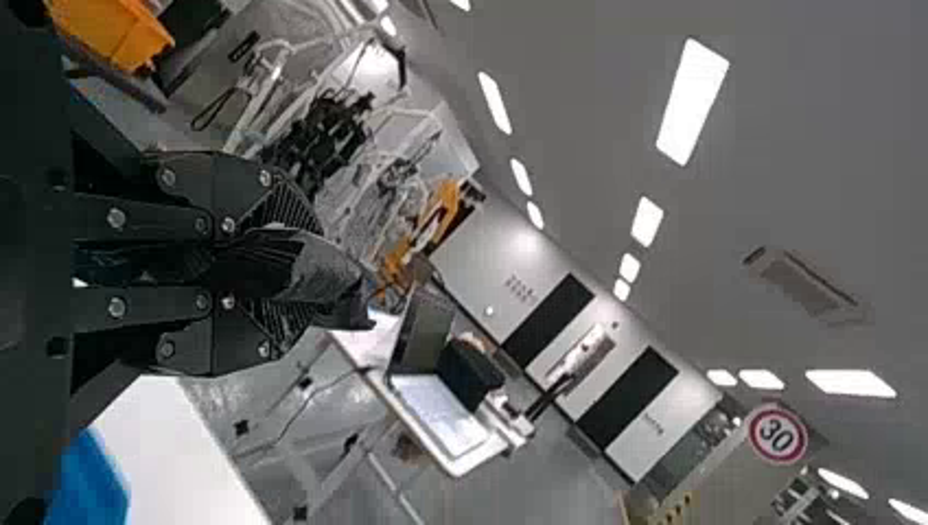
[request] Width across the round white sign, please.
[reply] 0.47 m
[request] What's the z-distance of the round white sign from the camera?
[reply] 4.06 m
